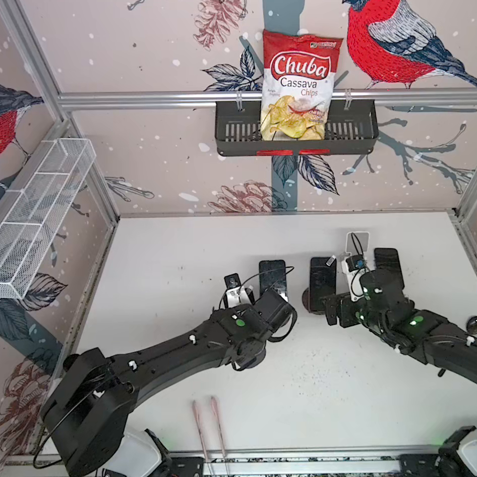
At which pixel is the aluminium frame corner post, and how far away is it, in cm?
(97, 176), 114.4 cm
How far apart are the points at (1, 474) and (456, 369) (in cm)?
90.8
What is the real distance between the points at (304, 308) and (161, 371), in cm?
57.5
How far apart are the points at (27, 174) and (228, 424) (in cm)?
71.9
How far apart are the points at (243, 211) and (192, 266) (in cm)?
28.4
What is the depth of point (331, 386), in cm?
86.7
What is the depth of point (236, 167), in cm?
115.2
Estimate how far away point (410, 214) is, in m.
1.259
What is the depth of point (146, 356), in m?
0.496
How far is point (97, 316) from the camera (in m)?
0.997
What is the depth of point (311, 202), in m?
1.250
